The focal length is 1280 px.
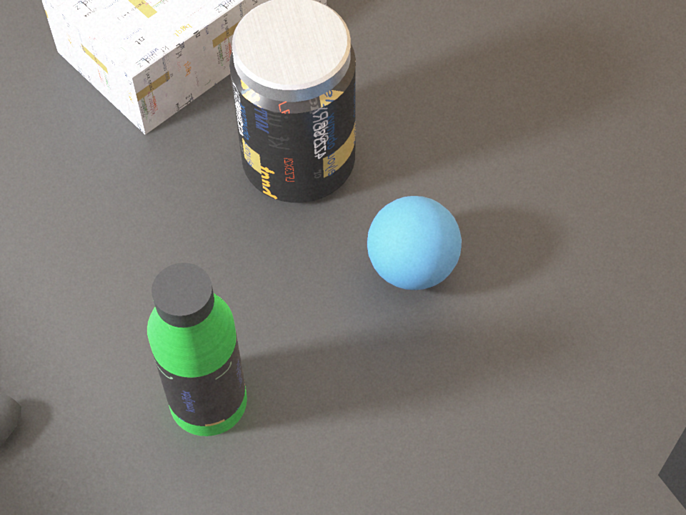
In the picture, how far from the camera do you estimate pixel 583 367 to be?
2.505 ft

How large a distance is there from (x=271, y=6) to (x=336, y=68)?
0.059 metres

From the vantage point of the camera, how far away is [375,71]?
0.876 meters

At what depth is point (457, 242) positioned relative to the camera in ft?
2.497

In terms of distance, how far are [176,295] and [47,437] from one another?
0.537 feet

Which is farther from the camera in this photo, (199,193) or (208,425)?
(199,193)

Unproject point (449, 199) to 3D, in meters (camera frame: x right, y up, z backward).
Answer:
(0.069, 0.037, -0.823)

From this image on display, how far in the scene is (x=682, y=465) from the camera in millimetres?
609

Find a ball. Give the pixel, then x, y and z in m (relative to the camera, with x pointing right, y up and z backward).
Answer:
[414,242], at (0.041, 0.009, -0.746)

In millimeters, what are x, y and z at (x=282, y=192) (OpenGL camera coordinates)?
(-38, 41, -807)

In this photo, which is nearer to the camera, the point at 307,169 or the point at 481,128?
the point at 307,169

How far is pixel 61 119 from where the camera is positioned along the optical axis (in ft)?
2.813

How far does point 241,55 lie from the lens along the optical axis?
0.730 m

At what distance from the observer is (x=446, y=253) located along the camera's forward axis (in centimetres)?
75.3

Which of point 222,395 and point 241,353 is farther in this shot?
point 241,353

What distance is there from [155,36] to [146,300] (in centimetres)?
16.9

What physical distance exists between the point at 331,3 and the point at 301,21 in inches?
6.74

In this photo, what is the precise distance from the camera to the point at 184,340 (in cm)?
65.0
